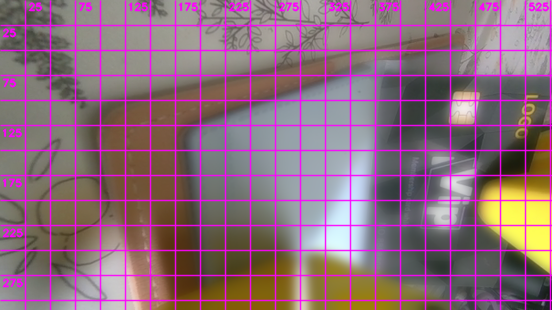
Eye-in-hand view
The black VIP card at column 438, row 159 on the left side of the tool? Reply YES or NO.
NO
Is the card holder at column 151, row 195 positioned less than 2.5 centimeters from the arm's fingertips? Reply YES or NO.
NO
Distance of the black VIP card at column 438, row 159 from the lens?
11.9 centimeters
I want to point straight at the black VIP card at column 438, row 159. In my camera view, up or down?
up
